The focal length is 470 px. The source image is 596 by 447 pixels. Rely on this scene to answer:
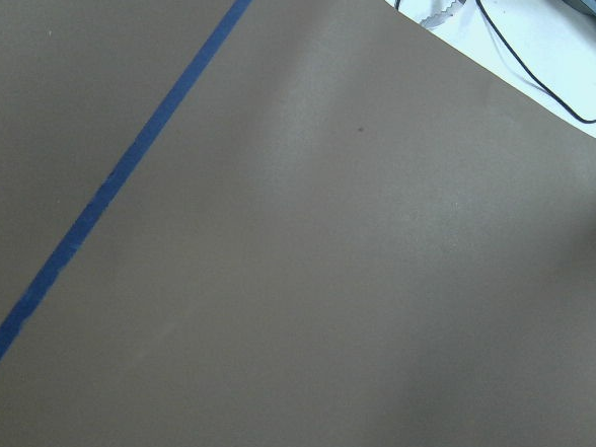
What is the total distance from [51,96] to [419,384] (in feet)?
0.960

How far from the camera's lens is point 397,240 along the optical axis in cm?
32.8

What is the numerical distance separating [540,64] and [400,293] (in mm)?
409

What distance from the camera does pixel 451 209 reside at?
0.347 m

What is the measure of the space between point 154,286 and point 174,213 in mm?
46

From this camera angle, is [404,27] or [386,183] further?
[404,27]

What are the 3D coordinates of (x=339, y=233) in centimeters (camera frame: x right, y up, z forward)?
(2.8, -0.7, 31.7)

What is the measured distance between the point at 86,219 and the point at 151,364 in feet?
0.301

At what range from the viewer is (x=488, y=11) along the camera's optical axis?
56.5cm

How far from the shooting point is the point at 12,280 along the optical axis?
0.255 m

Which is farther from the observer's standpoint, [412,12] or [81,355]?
[412,12]

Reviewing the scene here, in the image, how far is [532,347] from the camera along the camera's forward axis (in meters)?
0.334

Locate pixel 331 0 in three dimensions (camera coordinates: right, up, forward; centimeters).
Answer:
(2.7, 17.4, 36.7)

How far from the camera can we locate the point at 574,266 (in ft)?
1.193

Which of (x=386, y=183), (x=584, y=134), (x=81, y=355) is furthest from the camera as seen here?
(x=584, y=134)

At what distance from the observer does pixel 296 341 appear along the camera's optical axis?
0.290 meters

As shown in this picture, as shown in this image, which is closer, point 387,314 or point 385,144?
point 387,314

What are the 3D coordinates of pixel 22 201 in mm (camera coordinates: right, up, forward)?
(-157, 13, 267)

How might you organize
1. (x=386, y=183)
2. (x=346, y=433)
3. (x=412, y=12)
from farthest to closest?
(x=412, y=12) > (x=386, y=183) > (x=346, y=433)

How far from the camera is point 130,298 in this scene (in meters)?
0.269

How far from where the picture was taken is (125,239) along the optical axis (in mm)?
277

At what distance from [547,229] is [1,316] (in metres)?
0.373

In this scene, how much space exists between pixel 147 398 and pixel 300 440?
0.091 m
